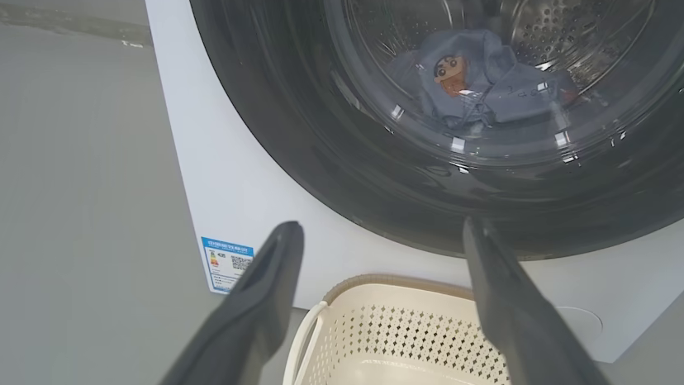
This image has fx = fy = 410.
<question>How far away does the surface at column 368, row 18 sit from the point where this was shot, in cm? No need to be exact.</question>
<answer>That's 35 centimetres.</answer>
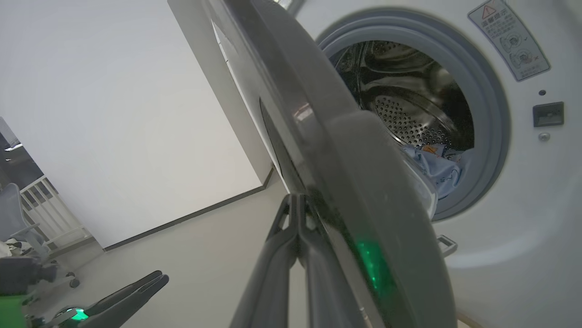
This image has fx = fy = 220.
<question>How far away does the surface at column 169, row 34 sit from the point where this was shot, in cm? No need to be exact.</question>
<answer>That's 129 centimetres.</answer>
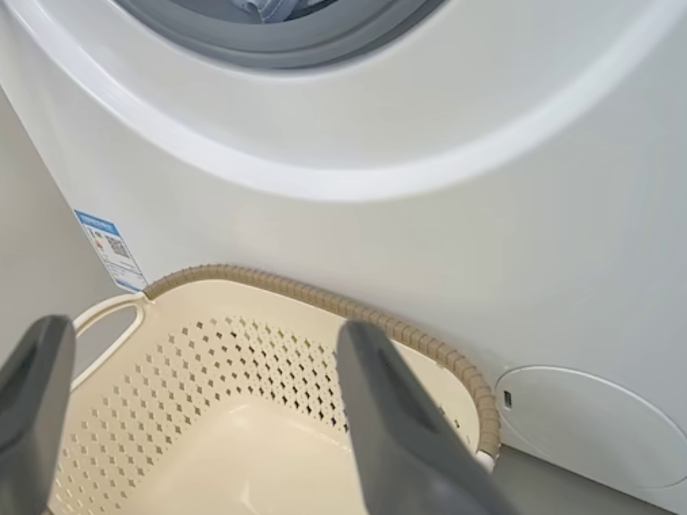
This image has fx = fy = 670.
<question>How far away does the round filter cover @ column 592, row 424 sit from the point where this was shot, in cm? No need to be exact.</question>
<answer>That's 38 centimetres.</answer>
